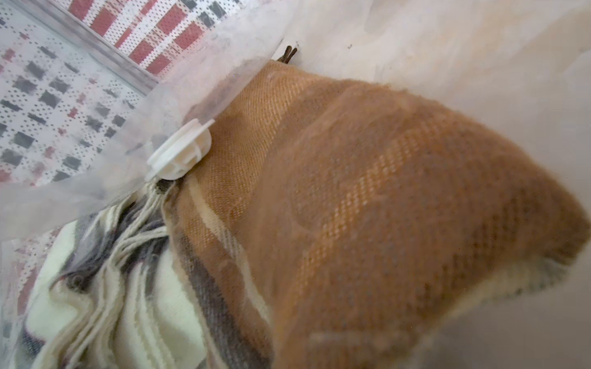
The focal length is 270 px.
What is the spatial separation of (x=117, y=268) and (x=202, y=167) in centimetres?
7.9

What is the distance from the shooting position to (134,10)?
48.9 centimetres

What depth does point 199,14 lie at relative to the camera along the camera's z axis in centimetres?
46.9

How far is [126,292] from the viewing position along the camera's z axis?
0.163 m

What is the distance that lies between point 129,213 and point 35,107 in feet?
1.440

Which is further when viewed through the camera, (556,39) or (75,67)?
(75,67)

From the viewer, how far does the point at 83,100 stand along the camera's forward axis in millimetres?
538

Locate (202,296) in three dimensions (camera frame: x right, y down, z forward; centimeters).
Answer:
(-4.4, 5.0, 12.9)

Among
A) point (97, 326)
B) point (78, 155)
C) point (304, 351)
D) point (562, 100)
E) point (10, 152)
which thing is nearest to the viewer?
point (304, 351)

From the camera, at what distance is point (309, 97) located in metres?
0.136

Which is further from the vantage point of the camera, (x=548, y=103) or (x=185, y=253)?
(x=185, y=253)

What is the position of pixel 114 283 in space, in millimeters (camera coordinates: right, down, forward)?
(-108, 56, 164)

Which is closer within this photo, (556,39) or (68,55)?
(556,39)

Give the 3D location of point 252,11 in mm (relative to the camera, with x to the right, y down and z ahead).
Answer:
(-64, -243, 425)

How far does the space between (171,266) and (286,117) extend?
108mm

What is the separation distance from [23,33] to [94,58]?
97 mm

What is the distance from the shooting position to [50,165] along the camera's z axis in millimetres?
494

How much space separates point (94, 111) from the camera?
0.548 metres

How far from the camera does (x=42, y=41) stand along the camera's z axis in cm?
50.2

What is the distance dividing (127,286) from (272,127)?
0.126 m

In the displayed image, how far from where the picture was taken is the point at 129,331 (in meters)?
0.147

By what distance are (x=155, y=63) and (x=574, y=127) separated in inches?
26.05

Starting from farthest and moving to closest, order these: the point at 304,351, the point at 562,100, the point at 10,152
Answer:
the point at 10,152 > the point at 562,100 > the point at 304,351
